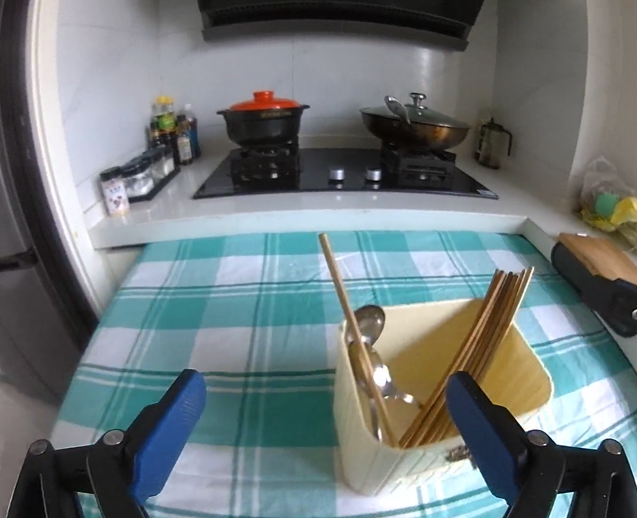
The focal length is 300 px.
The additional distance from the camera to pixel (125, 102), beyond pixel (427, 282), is 7.1 inches.
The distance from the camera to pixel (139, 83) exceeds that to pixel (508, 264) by 7.6 inches.
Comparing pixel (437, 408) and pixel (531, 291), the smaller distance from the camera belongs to pixel (437, 408).
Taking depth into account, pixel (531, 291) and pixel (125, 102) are 42.9 inches apart.
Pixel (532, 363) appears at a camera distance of 7.8 inches.
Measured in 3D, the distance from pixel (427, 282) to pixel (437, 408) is 11.0 inches.
